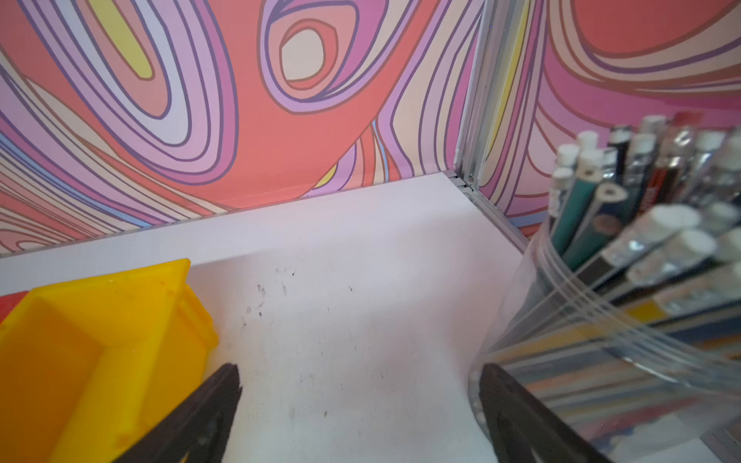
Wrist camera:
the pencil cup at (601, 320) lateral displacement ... right by 87 mm
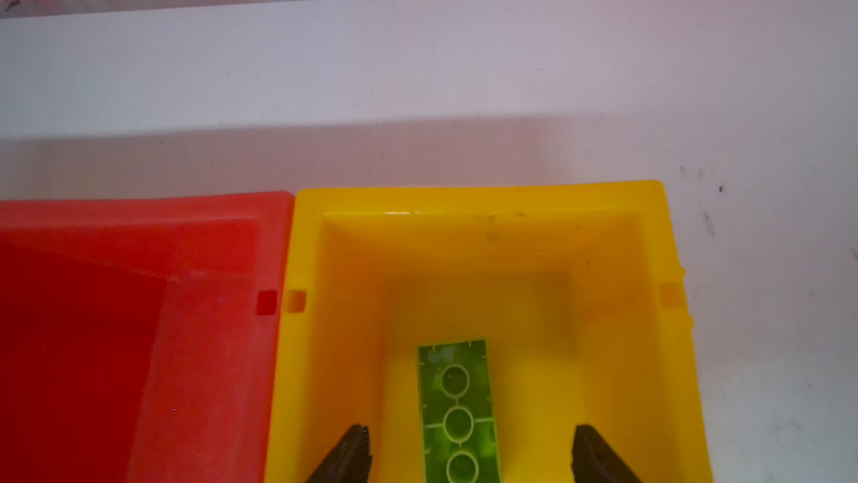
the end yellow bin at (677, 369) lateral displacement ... right by 58 mm
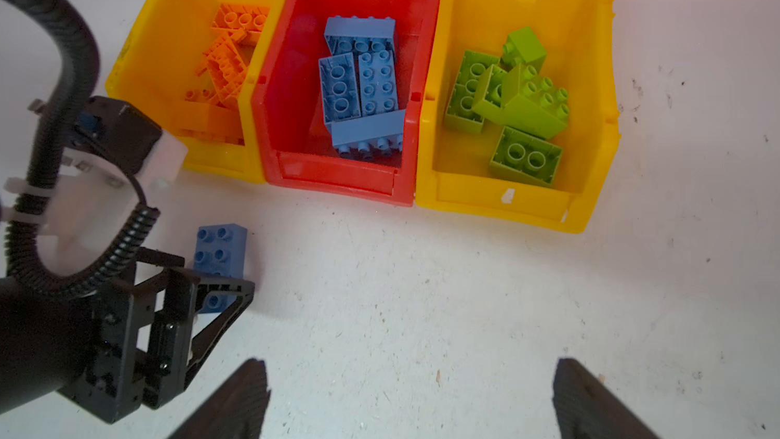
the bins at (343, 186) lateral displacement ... left by 54 mm
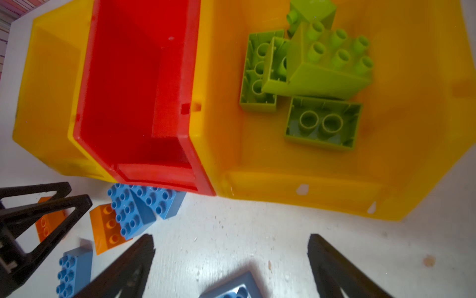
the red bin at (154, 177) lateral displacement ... left by 76 mm
